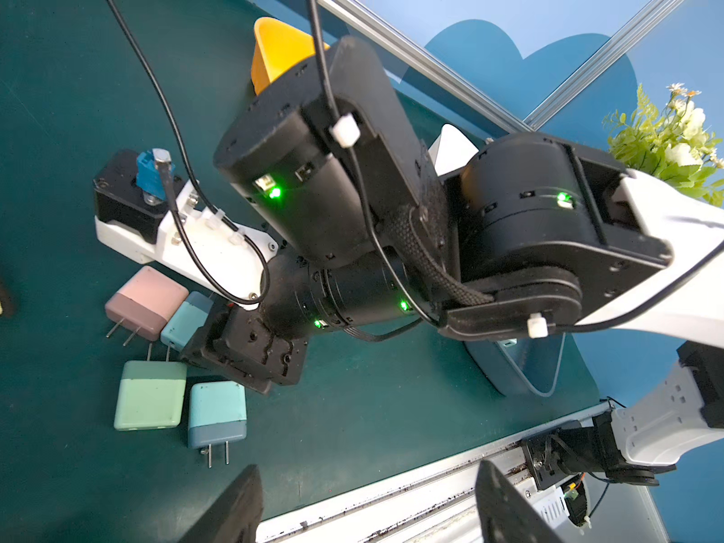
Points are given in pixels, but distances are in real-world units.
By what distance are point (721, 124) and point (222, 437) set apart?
0.97 m

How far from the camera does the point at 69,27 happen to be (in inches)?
12.90

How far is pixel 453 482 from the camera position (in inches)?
13.90

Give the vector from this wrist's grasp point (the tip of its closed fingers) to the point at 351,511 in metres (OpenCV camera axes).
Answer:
(-0.012, 0.162, 0.191)

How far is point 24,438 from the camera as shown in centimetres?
19.9

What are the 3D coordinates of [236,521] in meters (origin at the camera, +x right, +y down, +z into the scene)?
(-0.030, 0.056, 0.071)

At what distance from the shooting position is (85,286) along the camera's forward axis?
0.812ft

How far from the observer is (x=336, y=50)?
10.1 cm

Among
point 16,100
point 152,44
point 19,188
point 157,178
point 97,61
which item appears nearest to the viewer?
point 157,178

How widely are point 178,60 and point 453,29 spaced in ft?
1.85

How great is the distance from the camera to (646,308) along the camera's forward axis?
132 millimetres

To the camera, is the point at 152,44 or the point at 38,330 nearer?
the point at 38,330

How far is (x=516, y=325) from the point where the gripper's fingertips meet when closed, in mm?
76

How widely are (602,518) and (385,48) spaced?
0.91 m

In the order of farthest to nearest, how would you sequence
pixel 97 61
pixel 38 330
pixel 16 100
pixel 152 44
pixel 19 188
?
1. pixel 152 44
2. pixel 97 61
3. pixel 16 100
4. pixel 19 188
5. pixel 38 330

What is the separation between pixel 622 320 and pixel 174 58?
0.49m

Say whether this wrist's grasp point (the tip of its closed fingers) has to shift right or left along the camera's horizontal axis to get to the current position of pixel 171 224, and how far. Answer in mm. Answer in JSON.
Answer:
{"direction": "left", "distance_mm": 100}

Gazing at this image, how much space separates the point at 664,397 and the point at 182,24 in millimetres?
721

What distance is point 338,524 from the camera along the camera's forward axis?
10.73 inches

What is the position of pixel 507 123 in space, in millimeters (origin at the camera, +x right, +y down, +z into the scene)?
(418, -392, 872)

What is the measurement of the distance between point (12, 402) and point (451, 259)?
0.957 feet

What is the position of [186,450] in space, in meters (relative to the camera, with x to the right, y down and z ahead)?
(-0.138, 0.133, 0.238)

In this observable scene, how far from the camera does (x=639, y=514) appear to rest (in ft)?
1.80

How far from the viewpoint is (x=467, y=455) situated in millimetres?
384

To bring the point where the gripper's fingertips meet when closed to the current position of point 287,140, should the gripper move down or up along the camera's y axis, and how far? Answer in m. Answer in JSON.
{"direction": "up", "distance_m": 0.095}

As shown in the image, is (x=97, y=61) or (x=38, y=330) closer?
(x=38, y=330)

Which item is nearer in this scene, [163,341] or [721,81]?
[163,341]
